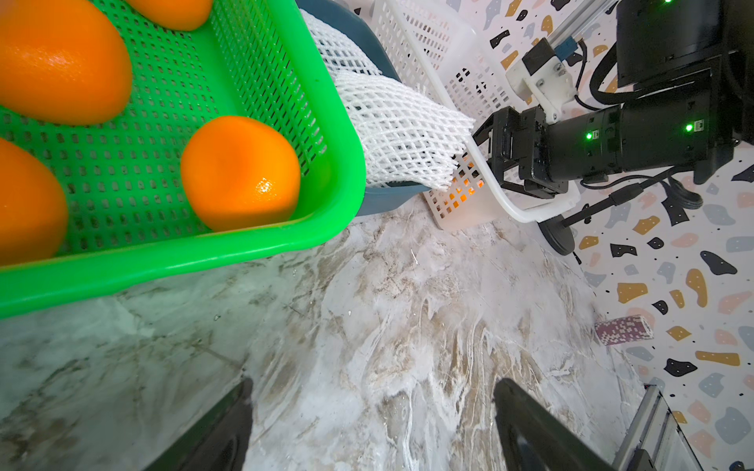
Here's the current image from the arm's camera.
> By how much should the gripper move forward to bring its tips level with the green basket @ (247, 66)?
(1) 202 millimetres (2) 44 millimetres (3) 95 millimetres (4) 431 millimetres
1
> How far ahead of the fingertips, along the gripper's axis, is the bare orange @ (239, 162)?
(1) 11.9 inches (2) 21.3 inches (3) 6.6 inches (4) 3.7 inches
4
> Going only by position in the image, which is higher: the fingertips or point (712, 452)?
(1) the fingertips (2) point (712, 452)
1
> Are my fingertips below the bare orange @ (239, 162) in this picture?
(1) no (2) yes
2
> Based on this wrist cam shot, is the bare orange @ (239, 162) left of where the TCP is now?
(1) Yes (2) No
1
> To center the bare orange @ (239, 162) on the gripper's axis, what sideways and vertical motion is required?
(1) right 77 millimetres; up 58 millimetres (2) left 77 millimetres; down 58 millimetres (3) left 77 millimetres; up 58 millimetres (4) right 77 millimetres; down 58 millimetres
3
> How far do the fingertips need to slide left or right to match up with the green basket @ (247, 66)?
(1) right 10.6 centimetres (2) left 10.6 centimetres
2
